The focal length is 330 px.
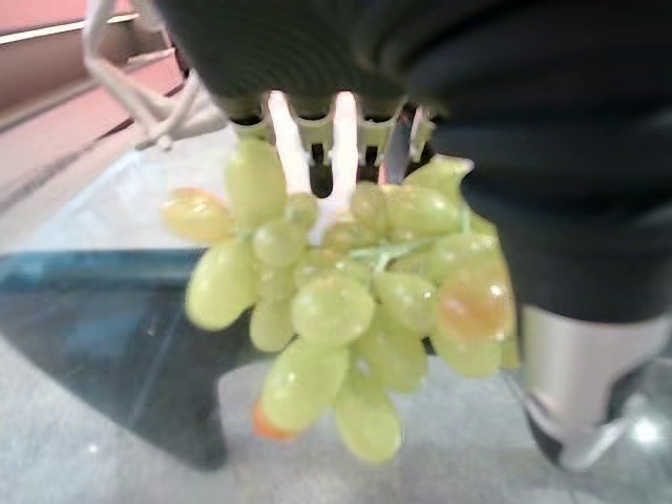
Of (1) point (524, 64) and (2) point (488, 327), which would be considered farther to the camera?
(2) point (488, 327)

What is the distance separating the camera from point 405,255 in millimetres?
133

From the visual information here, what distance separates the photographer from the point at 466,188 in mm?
65

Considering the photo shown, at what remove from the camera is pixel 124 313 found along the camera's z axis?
226 millimetres

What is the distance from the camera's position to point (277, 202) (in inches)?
4.96

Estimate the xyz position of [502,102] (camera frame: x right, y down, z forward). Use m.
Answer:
(0.024, -0.026, 0.050)

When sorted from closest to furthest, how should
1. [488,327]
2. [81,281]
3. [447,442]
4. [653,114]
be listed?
1. [653,114]
2. [488,327]
3. [81,281]
4. [447,442]

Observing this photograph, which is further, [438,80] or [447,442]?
[447,442]

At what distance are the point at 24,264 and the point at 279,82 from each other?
25.8cm

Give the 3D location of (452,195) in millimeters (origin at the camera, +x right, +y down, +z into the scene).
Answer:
(43, -31, 132)

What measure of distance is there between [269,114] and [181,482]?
542 millimetres

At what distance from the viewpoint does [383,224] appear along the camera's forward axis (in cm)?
13.8

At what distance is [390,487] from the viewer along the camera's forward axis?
1.472ft

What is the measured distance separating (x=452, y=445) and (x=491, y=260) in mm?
455

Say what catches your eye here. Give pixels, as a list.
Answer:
- grapes (347, 314)

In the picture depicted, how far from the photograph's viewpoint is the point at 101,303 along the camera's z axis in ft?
0.729

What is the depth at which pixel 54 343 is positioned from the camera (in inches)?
9.60

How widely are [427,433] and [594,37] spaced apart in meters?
0.530
